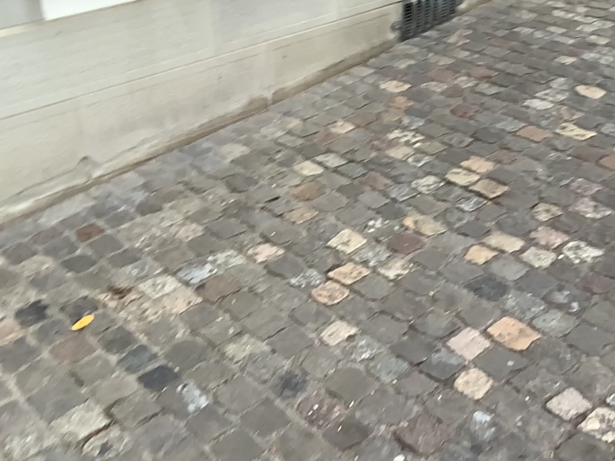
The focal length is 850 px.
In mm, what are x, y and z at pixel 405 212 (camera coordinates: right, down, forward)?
(293, -55, 2558)

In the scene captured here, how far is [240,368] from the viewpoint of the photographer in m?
2.00

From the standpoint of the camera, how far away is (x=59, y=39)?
2579 millimetres

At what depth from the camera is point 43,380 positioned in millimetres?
1996

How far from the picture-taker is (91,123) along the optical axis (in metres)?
2.74

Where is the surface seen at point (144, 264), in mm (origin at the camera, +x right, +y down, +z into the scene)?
(-461, 96, 2399)

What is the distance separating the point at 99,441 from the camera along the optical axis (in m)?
1.82

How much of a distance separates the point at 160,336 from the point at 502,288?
0.89 meters

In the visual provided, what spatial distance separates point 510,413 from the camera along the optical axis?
6.00ft

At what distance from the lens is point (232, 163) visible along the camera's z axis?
2900mm

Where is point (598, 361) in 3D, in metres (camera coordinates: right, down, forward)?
(0.67, 0.30, 1.96)

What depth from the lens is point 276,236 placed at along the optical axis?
8.17ft

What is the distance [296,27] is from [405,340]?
160cm

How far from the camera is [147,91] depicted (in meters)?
2.86

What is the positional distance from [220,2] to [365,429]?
1730 mm
